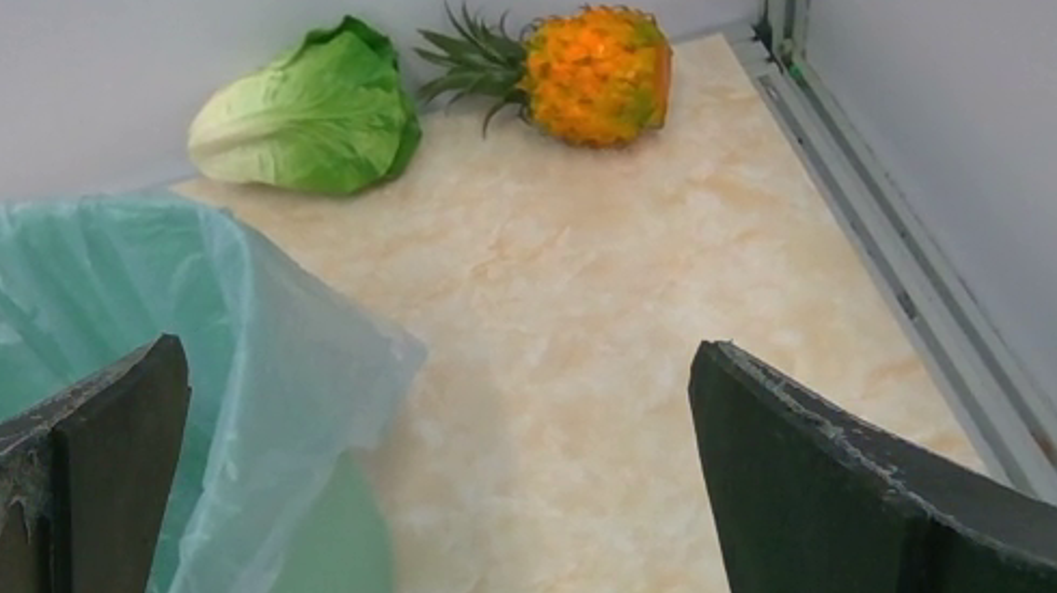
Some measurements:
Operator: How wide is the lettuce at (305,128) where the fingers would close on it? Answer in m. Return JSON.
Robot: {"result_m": 0.106}
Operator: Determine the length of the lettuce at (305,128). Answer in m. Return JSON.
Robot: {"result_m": 0.173}
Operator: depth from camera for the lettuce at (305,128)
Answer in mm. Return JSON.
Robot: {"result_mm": 697}
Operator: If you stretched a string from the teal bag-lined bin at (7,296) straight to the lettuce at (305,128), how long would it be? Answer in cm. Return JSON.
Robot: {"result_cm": 31.7}
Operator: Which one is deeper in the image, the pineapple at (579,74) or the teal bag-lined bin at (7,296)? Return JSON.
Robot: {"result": "pineapple"}
